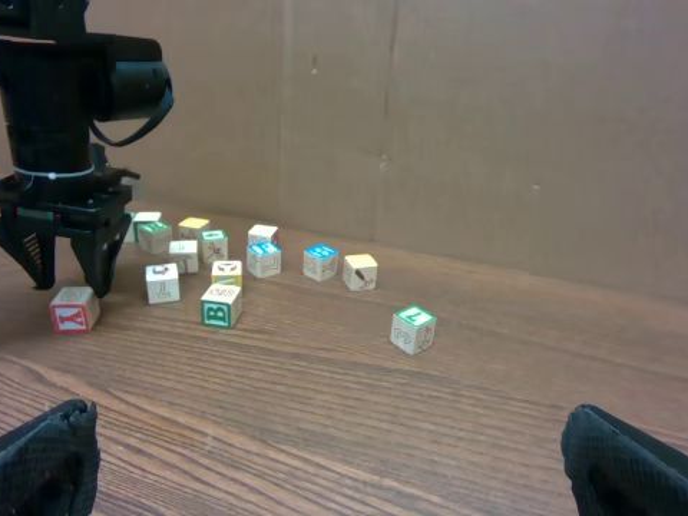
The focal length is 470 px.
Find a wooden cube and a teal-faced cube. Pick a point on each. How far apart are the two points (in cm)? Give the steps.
Wooden cube: at (222, 300), depth ≈ 43.4 cm
Teal-faced cube: at (321, 255), depth ≈ 53.3 cm
Offset across the image ≈ 9.7 cm
Depth offset = 53.3 − 43.4 = 9.9 cm
Total distance = √(offset across the image² + depth offset²) = √(9.7² + 9.9²) = 13.9 cm
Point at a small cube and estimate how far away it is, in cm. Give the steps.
Position in the image: (413, 321)
Edge pixels: (409, 353), (416, 307)
Span in pixels = √((416 − 409)² + (353 − 307)²) = 47 px
True span ≈ 4.2 cm
Depth = focal length × true span / span in pixels = 470 × 4.2 / 47 = 42.0 cm
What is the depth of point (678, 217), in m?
0.52
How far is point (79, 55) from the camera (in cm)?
34.8
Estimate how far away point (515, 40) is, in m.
0.51
